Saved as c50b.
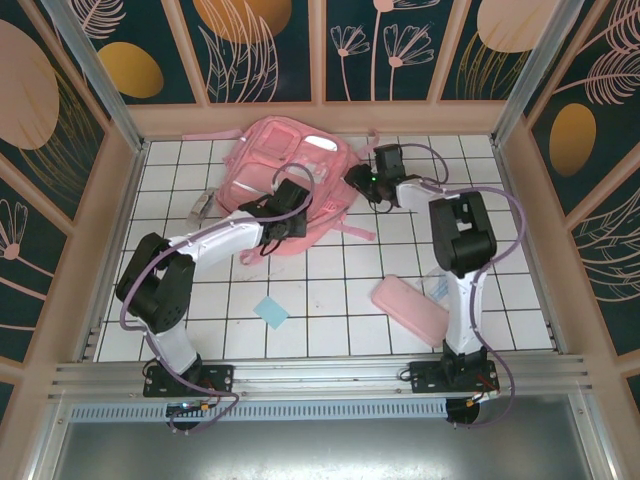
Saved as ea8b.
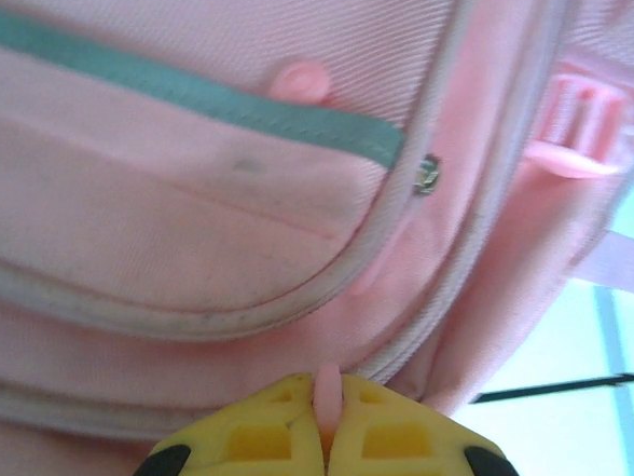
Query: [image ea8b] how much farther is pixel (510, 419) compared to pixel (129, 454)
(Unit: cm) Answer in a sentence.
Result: The depth of pixel (510, 419) minus the depth of pixel (129, 454) comes out to 4.7 cm.
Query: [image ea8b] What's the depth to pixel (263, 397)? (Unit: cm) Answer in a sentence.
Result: The distance from the camera to pixel (263, 397) comes out to 8.0 cm.
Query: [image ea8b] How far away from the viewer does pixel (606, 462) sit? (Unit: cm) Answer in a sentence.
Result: Seen from the camera, pixel (606, 462) lies at a depth of 17.5 cm.
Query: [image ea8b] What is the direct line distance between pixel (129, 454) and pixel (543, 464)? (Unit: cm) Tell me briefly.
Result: The straight-line distance between pixel (129, 454) and pixel (543, 464) is 16.0 cm.
